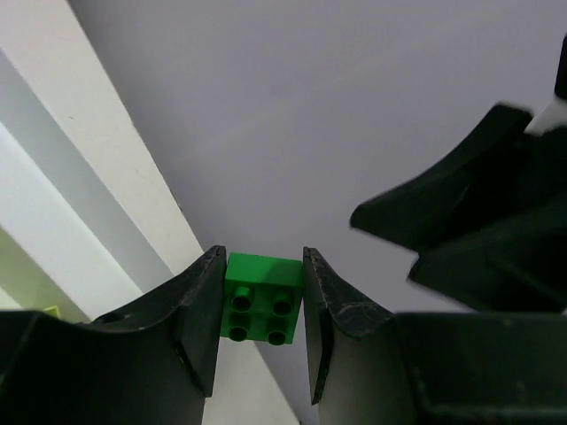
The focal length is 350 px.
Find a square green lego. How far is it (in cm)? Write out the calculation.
Pixel: (262, 285)
Edges: (257, 340), (267, 256)
Span in pixels = sqrt((267 - 257)^2 + (340 - 256)^2) = 85 px
Physical span ≈ 3.4 cm
Depth = focal length * physical span / span in pixels = 350 * 3.4 / 85 = 14.0 cm
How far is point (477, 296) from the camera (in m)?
0.153
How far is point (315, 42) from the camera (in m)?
0.395
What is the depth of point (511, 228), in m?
0.145
